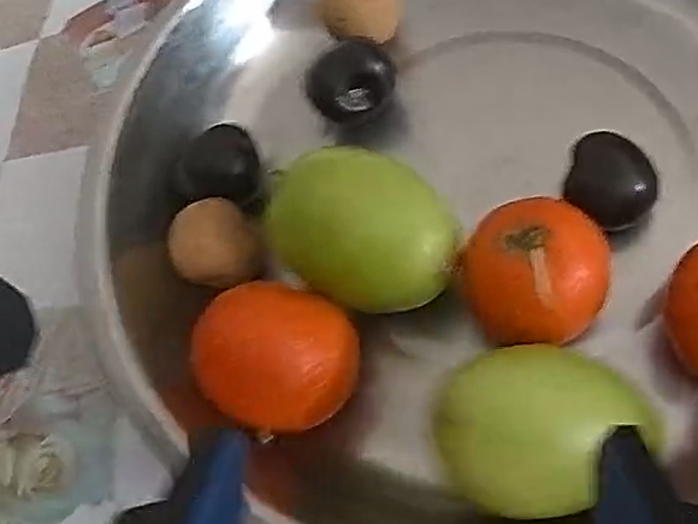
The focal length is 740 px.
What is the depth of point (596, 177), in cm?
18.9
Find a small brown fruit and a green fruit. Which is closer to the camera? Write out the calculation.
Small brown fruit: pixel (360, 7), depth ≈ 22.4 cm
Green fruit: pixel (521, 421), depth ≈ 14.9 cm
Depths: 14.9 < 22.4
Answer: green fruit
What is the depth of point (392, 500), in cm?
17.1
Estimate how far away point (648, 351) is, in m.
0.185
